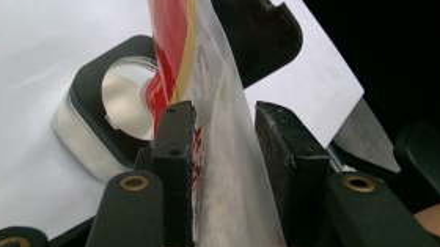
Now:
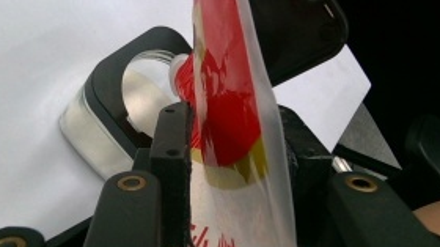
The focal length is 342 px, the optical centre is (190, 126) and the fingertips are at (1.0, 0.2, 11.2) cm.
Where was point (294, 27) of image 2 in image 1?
[255, 34]
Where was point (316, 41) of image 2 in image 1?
[276, 47]
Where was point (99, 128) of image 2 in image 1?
[84, 126]
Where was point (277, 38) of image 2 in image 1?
[242, 44]
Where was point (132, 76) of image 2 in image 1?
[119, 80]
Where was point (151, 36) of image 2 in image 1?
[131, 44]
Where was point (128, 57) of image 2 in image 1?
[108, 63]
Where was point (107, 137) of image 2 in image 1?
[90, 135]
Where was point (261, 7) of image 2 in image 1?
[227, 16]
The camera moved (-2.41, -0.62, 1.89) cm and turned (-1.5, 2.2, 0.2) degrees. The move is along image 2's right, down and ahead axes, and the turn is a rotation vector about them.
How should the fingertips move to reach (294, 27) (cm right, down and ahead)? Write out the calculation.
In image 1: (255, 34)
Lens distortion: small
Corrected for the turn = (255, 34) rotated by (1.5, -2.2, -0.2) degrees = (242, 25)
Shift in x = 242 - 294 = -52 px
Pixels from centre = 242 - 190 = 52 px
Depth = (focal length * move right - pixels from centre * move ahead) / shift = (342 * (-2.41) - 52 * 1.89) / (-52) = (-824.22 - 98.28) / (-52) = -922.5 / (-52) = 17.7 cm
Right of the camera = (x - centre x) * depth / focal length = (294 - 190) * 17.7 / 342 = 5.4 cm
Down from the camera = (y - centre y) * depth / focal length = (27 - 126) * 17.7 / 342 = -5.1 cm
From the fingertips = (right, down, depth) - fingertips = (5.4, -5.1, 17.7) - (1.0, 0.2, 11.2) = (4.4, -5.3, 6.5) cm
If I closed now, would that point be between the fingertips? no
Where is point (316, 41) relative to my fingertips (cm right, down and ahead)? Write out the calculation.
In image 1: (276, 47)
Lens distortion: small
Corrected for the turn = (276, 47) rotated by (1.5, -2.2, -0.2) degrees = (262, 38)
Shift in x = 262 - 316 = -54 px
Pixels from centre = 262 - 190 = 72 px
Depth = (focal length * move right - pixels from centre * move ahead) / shift = (342 * (-2.41) - 72 * 1.89) / (-54) = (-824.22 - 136.08) / (-54) = -960.3 / (-54) = 17.8 cm
Right of the camera = (x - centre x) * depth / focal length = (316 - 190) * 17.8 / 342 = 6.6 cm
Down from the camera = (y - centre y) * depth / focal length = (41 - 126) * 17.8 / 342 = -4.4 cm
From the fingertips = (right, down, depth) - fingertips = (6.6, -4.4, 17.8) - (1.0, 0.2, 11.2) = (5.6, -4.6, 6.6) cm
If I closed now, would that point be between the fingertips? no
